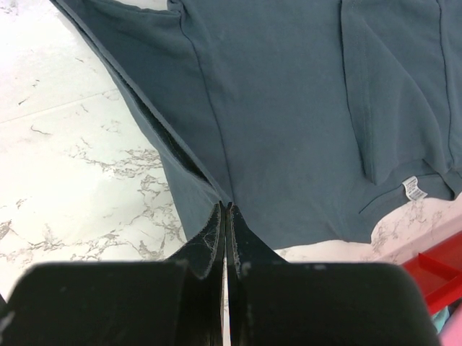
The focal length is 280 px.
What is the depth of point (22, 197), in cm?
21.3
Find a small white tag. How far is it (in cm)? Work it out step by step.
Location: (414, 194)
Endpoints: (406, 179), (420, 200)
Size in the image = sqrt((420 - 406)^2 + (200 - 179)^2) = 25 px
True size ≈ 2.9 cm
Depth = focal length * true size / size in the image = 280 * 2.9 / 25 = 32.5 cm
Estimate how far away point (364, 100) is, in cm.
28.3
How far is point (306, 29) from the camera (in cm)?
26.0
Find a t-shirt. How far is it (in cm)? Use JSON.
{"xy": [294, 111], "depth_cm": 27.2}
